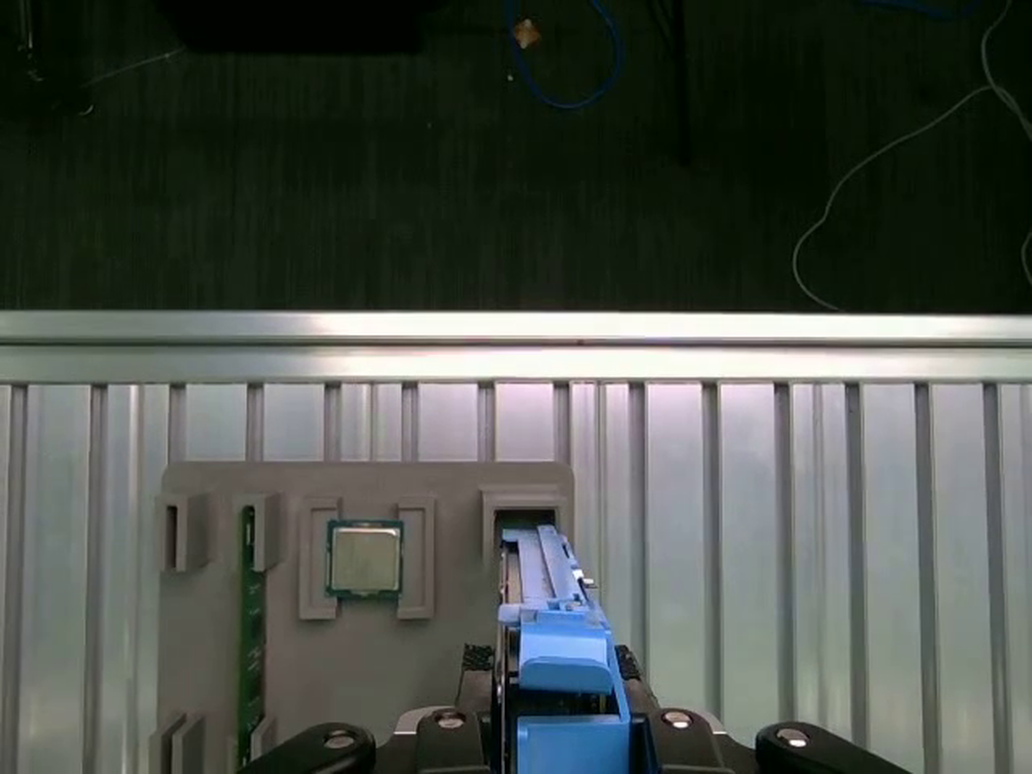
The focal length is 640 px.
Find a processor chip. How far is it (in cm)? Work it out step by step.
Location: (366, 558)
Edges: (326, 559), (402, 559)
Size in pixels = 402 − 326 = 76 px
True size ≈ 3.6 cm
Distance = focal length × true size ÷ size in pixels = 640 × 3.6 ÷ 76 = 30.3 cm
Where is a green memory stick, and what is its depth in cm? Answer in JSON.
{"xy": [250, 621], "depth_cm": 29.9}
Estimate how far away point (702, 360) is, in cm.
34.2
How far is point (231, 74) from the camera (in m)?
1.146
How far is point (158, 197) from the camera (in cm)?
112.9
